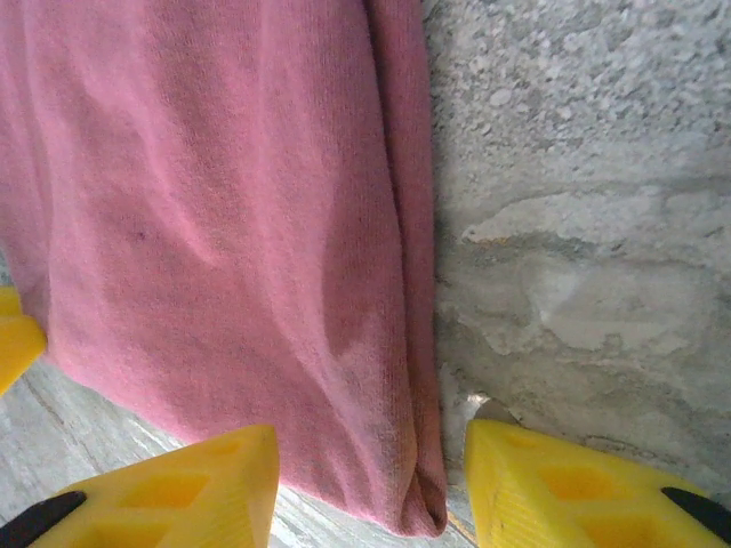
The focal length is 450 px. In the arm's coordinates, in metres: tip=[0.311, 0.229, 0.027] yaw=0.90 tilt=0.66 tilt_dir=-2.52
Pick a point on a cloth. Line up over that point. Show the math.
Cloth: pixel (217, 239)
Spot straight below the gripper: (372, 443)
Error right in the picture ~ -0.045 m
Error up in the picture ~ 0.039 m
Picture right, in the arm's axes = (cos(yaw), sin(yaw)) = (cos(0.90), sin(0.90)) = (0.622, 0.783)
Picture up, in the arm's axes = (-sin(yaw), cos(yaw)) = (-0.783, 0.622)
Move = error right * picture right + error up * picture up = -0.045 * (0.622, 0.783) + 0.039 * (-0.783, 0.622) = (-0.059, -0.011) m
New position = tip + move = (0.311, 0.229) + (-0.059, -0.011) = (0.252, 0.218) m
Distance to move = sqrt((-0.059)**2 + (-0.011)**2) = 0.060 m
Already lined up (within 0.02 m)? 0.060 >= 0.02, so no
